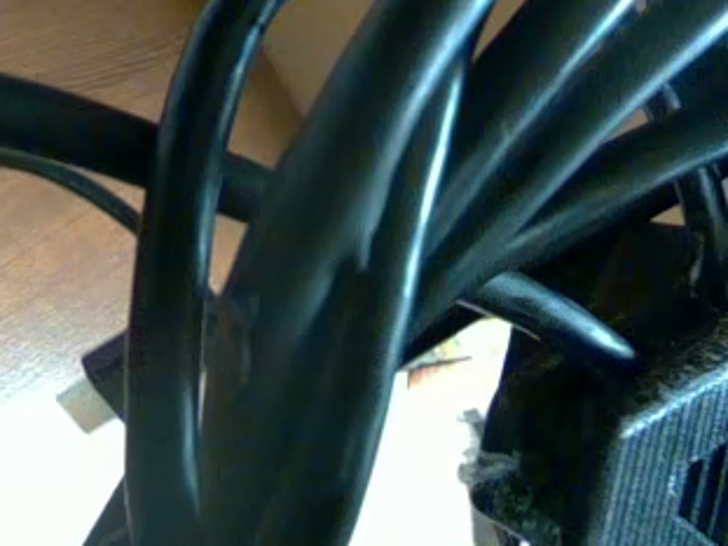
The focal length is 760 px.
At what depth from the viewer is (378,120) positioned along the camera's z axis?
68 millimetres

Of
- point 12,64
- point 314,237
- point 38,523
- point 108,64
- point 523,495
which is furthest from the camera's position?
point 108,64

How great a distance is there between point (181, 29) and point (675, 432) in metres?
0.72

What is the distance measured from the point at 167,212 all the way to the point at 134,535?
0.03 metres

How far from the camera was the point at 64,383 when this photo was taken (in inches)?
19.43

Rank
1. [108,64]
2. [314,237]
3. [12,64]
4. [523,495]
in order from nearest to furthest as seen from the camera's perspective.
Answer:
[314,237]
[523,495]
[12,64]
[108,64]

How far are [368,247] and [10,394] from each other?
45.4cm

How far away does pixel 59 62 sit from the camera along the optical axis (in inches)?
22.52

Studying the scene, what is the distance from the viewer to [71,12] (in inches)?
23.57

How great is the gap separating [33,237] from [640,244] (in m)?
0.47

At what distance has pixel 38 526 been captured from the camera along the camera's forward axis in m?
0.45

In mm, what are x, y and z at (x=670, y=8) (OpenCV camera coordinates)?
(32, -28, 86)

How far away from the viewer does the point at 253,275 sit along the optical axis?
6.8cm

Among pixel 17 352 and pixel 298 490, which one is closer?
pixel 298 490

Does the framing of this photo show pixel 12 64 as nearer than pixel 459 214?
No

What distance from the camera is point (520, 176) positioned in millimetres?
79

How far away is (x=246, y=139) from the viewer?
0.77m

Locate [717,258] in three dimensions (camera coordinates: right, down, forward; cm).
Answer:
(4.7, -0.2, 11.2)

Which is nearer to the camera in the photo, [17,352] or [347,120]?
[347,120]

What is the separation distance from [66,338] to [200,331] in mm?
477

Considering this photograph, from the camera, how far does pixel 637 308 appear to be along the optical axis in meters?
0.11

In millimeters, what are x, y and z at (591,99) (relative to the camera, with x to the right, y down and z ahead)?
(22, -18, 82)

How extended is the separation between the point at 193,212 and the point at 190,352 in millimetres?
13
